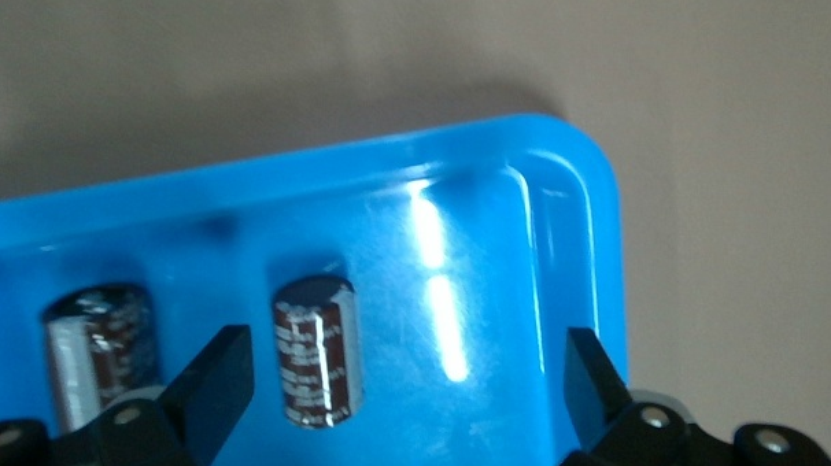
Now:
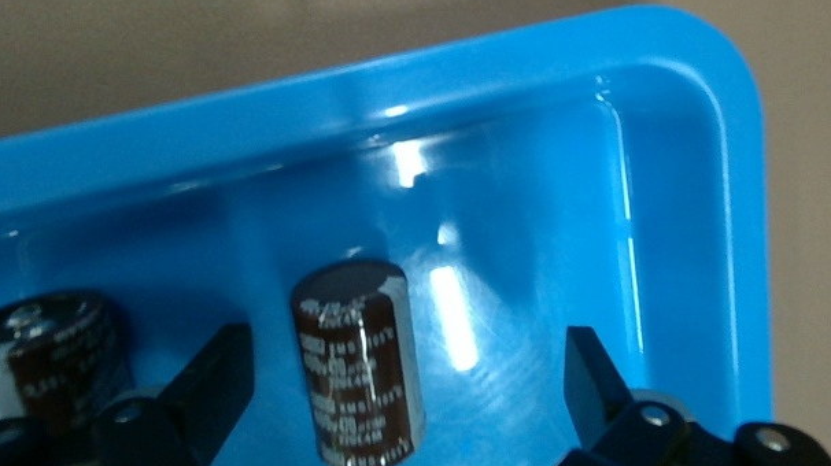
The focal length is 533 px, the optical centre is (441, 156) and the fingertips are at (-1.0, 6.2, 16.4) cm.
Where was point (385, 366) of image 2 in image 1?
[332, 353]
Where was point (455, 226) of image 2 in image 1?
[398, 255]
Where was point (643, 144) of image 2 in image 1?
[543, 206]
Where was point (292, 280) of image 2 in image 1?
[275, 286]
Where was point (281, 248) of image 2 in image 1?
[270, 262]
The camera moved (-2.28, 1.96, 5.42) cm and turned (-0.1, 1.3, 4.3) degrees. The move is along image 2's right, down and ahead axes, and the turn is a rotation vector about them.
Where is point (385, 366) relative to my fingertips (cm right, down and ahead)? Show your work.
Same point in image 1: (332, 353)
Lens distortion: small
Without the rotation = (332, 353) rotated by (0.1, -1.3, -4.3) degrees = (335, 361)
Shift in x = 335 - 385 = -50 px
Pixels from centre = 335 - 441 = -106 px
Depth = (focal length · move right - pixels from centre · move ahead) / shift = (533 · (-2.28) - (-106) · 5.42) / (-50) = (-1215.24 - (-574.52)) / (-50) = -640.72 / (-50) = 12.8 cm
Right of the camera = (x - centre x) · depth / focal length = (385 - 441) · 12.8 / 533 = -1.3 cm
Down from the camera = (y - centre y) · depth / focal length = (366 - 156) · 12.8 / 533 = 5.0 cm
Offset = (right, down, depth) - fingertips = (-1.3, 5.0, 12.8) - (-1.0, 6.2, 16.4) = (-0.3, -1.2, -3.6) cm
Between the fingers? maybe
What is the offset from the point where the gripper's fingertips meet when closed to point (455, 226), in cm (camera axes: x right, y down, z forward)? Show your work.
Same point in image 1: (398, 255)
Lens distortion: small
Without the rotation = (398, 255) rotated by (0.1, -1.3, -4.3) degrees = (393, 258)
Shift in x = 393 - 455 = -62 px
Pixels from centre = 393 - 441 = -48 px
Depth = (focal length · move right - pixels from centre · move ahead) / shift = (533 · (-2.28) - (-48) · 5.42) / (-62) = (-1215.24 - (-260.16)) / (-62) = -955.08 / (-62) = 15.4 cm
Right of the camera = (x - centre x) · depth / focal length = (455 - 441) · 15.4 / 533 = 0.4 cm
Down from the camera = (y - centre y) · depth / focal length = (226 - 156) · 15.4 / 533 = 2.0 cm
Offset = (right, down, depth) - fingertips = (0.4, 2.0, 15.4) - (-1.0, 6.2, 16.4) = (1.4, -4.2, -1.0) cm
Between the fingers? no
